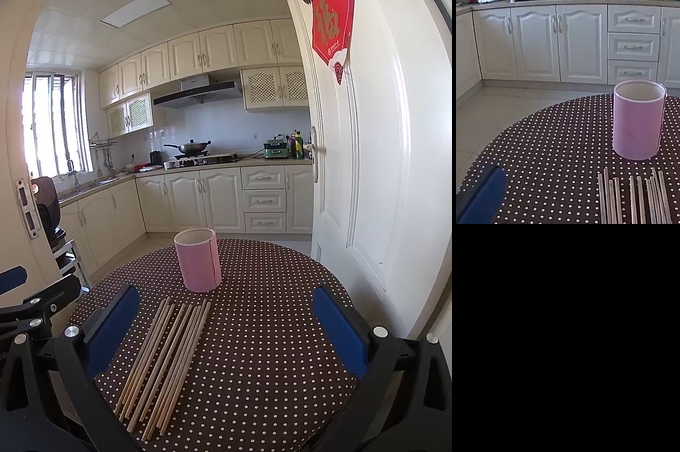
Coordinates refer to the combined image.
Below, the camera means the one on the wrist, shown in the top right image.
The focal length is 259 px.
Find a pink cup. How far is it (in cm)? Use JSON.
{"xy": [639, 119], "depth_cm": 35.3}
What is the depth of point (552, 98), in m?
1.984
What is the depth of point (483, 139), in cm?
150.4
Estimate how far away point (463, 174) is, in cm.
120.9
